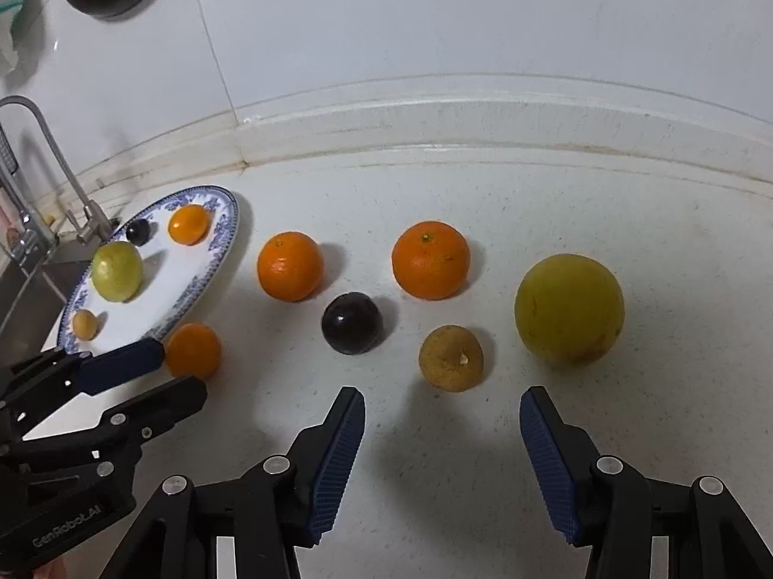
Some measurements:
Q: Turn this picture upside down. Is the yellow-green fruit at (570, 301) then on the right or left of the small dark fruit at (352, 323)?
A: Left
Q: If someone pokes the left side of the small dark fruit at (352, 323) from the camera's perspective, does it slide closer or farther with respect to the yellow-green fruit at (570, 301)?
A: Closer
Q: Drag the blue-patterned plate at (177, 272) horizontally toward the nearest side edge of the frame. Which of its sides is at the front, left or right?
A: Left
